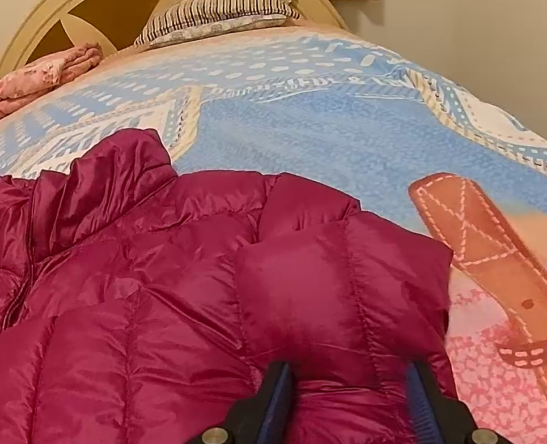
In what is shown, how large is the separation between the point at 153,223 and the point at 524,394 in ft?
0.66

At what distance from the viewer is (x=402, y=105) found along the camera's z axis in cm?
35.6

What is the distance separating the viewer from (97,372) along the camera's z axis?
12.0 centimetres

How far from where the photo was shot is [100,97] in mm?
601

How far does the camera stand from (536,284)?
13.4 cm

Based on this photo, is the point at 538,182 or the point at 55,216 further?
the point at 538,182

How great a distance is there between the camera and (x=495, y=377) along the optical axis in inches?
4.10

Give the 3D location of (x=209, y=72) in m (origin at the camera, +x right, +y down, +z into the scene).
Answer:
(-0.122, -0.265, 0.579)

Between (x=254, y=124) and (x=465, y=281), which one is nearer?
(x=465, y=281)

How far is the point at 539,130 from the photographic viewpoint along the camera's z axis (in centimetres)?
106.8

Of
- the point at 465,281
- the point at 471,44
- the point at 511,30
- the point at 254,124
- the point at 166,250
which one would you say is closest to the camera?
the point at 465,281

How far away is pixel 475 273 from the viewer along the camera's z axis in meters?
0.15

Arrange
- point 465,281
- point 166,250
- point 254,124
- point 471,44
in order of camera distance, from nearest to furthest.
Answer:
point 465,281, point 166,250, point 254,124, point 471,44

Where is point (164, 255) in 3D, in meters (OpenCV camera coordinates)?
(-0.055, 0.015, 0.170)

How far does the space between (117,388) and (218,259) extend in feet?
0.23

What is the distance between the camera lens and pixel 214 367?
0.12 m

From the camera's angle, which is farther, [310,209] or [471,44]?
[471,44]

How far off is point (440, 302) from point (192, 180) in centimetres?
16.6

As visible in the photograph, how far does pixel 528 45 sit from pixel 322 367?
150.7 cm

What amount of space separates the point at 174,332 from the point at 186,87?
0.47 metres

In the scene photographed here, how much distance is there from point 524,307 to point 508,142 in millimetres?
235

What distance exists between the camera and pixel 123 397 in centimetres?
11.0

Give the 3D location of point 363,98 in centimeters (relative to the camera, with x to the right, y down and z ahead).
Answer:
(9.7, -14.6, 37.9)
